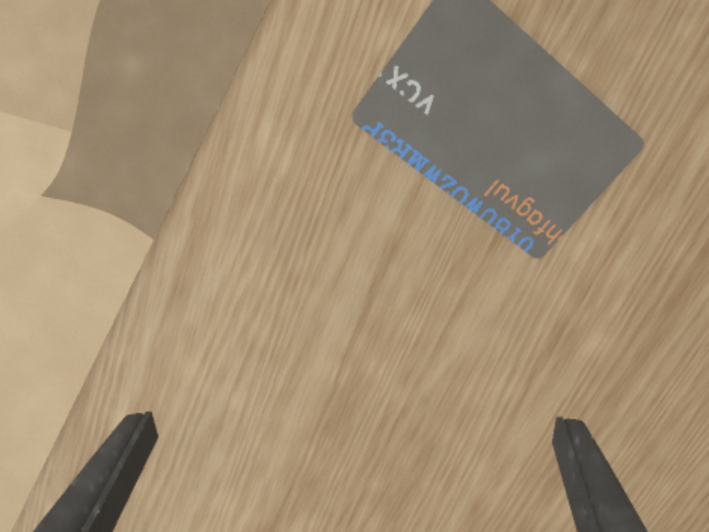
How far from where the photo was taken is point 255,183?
205 mm

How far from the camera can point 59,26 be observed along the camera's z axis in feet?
0.603

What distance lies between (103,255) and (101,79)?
0.194 feet

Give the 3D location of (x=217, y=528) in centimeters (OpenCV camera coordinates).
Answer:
(-6.0, 11.7, 26.9)

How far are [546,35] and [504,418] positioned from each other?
0.487ft

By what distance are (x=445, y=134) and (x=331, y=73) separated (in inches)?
1.64

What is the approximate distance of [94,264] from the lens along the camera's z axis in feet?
0.705

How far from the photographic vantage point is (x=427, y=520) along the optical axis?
0.888ft

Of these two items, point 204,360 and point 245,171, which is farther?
point 204,360

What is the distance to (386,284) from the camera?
0.726ft

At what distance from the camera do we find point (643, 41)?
0.618 ft

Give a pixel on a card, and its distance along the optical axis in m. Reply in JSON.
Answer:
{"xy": [495, 119], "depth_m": 0.197}

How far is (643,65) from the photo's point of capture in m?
0.191

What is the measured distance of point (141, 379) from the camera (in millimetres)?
236

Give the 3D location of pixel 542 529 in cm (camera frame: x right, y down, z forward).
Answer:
(8.8, 12.4, 27.5)

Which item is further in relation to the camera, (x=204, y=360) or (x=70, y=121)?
(x=204, y=360)

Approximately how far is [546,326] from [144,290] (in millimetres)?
151
